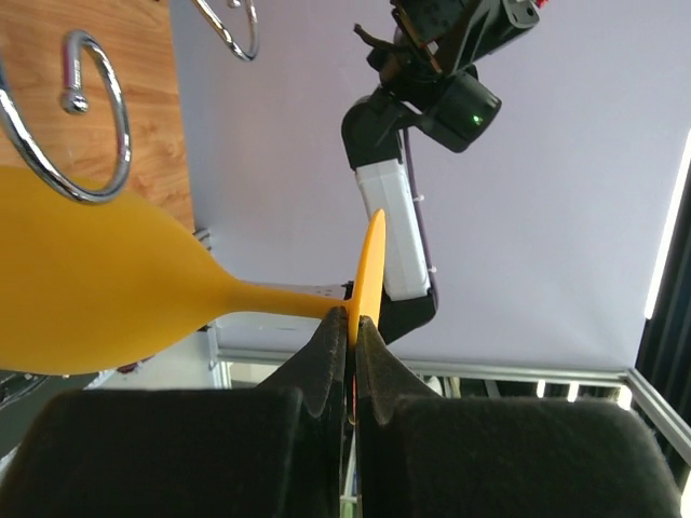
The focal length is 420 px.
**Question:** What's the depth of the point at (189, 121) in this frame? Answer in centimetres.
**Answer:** 83 centimetres

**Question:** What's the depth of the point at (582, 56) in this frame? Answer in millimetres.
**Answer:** 720 millimetres

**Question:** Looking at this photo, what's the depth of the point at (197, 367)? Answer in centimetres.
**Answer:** 89 centimetres

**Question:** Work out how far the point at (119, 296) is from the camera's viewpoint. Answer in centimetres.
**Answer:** 14 centimetres

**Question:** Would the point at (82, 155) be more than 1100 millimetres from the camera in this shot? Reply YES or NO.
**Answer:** NO

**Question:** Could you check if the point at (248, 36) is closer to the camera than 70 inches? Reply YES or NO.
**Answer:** YES

